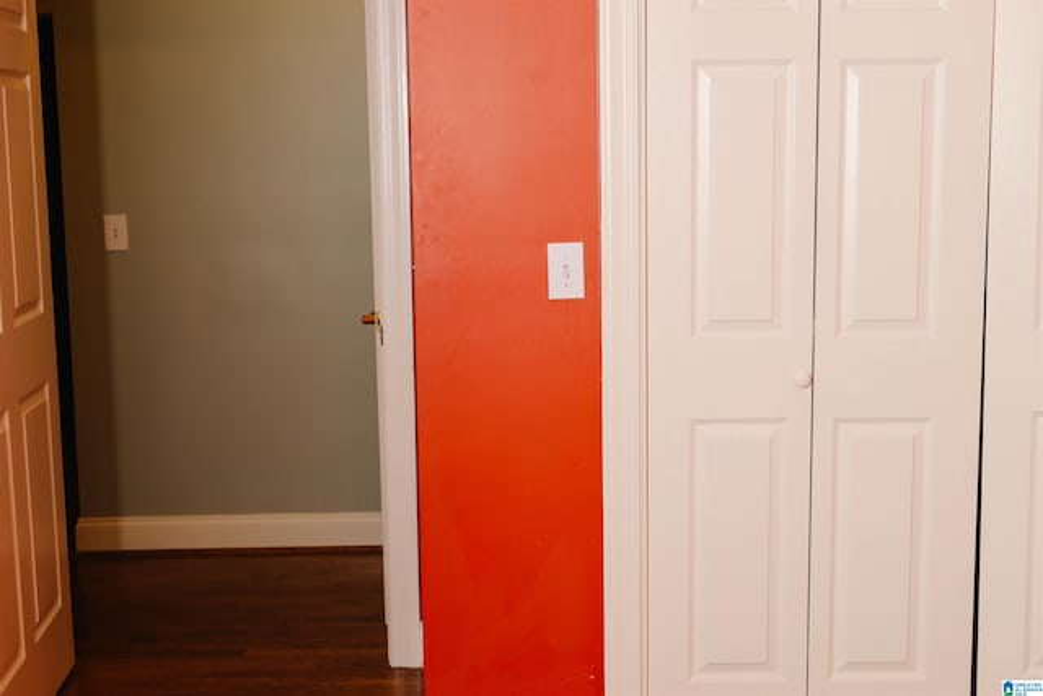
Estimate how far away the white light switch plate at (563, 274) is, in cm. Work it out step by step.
Edges: (564, 242), (566, 300)
Actual size ≈ 12.2 cm
Apparent size = √((566 − 564)² + (300 − 242)²) = 58 px
Focal length ≈ 1250 px
Depth = focal length × actual size ÷ apparent size = 1250 × 12.2 ÷ 58 = 262.9 cm
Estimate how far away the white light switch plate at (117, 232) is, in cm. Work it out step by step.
Edges: (114, 214), (117, 251)
Actual size ≈ 12.7 cm
Apparent size = √((117 − 114)² + (251 − 214)²) = 37 px
Depth = focal length × actual size ÷ apparent size = 1250 × 12.7 ÷ 37 = 429.1 cm
